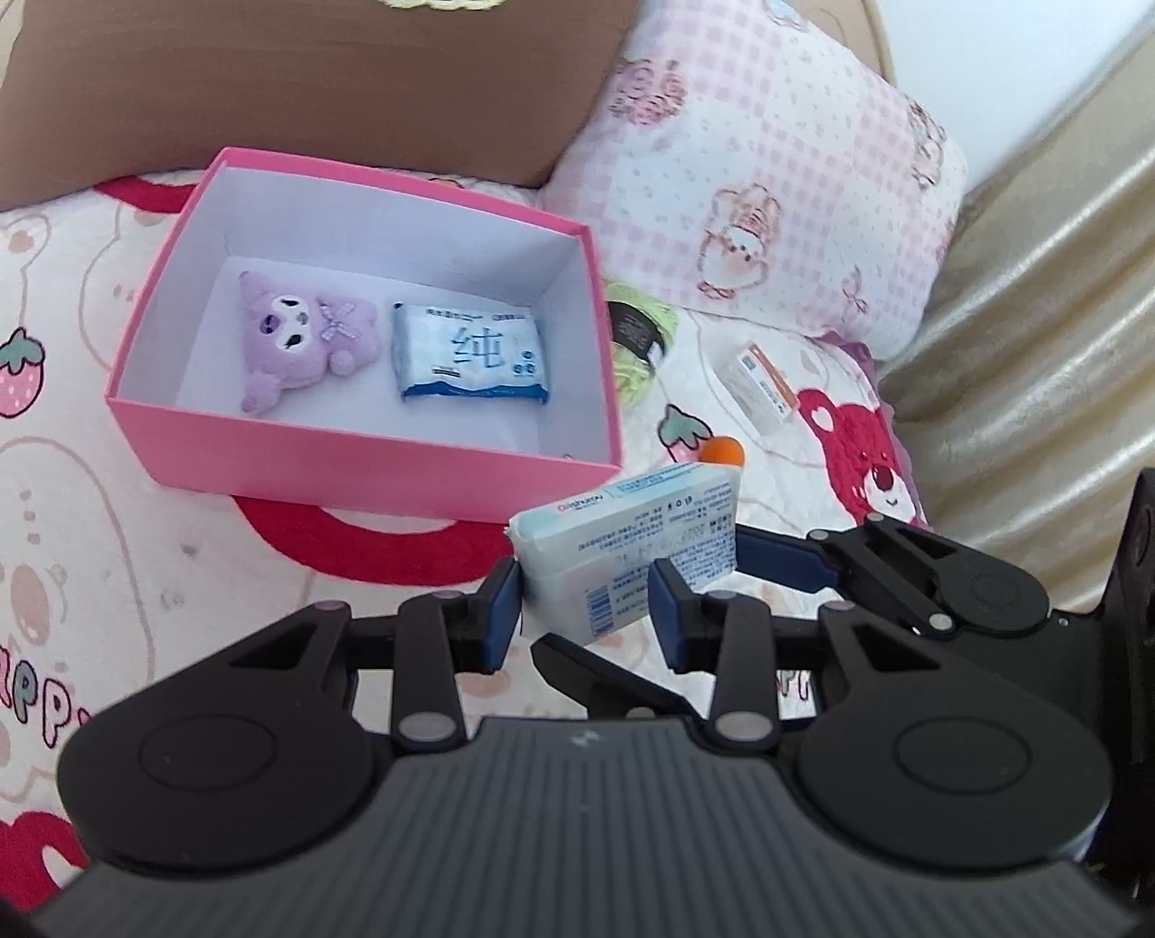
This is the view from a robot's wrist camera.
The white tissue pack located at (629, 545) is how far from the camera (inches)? 6.2 in
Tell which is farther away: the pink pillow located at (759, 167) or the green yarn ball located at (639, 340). The pink pillow
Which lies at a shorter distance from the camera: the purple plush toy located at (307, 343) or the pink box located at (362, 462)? The pink box
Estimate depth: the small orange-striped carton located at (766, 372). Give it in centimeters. 54.3 cm
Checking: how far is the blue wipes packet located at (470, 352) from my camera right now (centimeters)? 40.4 cm
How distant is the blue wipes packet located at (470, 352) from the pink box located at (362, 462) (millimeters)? 163 mm
